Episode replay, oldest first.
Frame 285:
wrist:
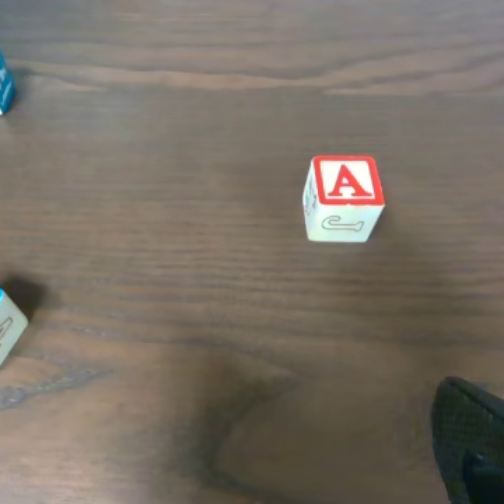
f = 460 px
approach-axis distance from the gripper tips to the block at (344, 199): 12.3 centimeters
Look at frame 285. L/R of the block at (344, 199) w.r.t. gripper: Right
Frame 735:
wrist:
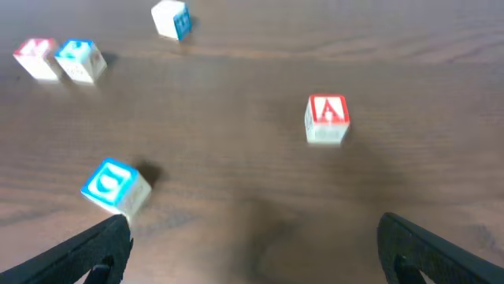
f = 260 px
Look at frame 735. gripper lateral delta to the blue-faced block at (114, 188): 9.4 centimeters to the left
